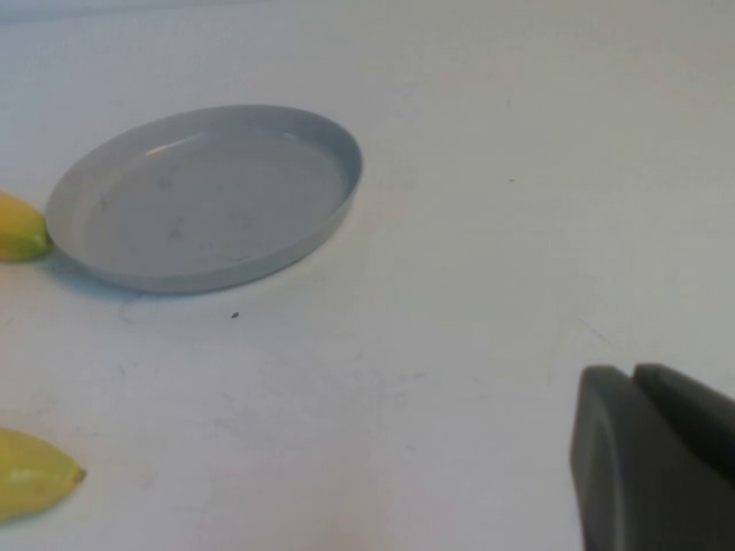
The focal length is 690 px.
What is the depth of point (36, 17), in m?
0.742
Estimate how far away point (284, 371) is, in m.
0.320
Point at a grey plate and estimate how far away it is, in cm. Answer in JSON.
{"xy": [207, 195], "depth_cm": 43.7}
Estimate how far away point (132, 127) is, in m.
0.523
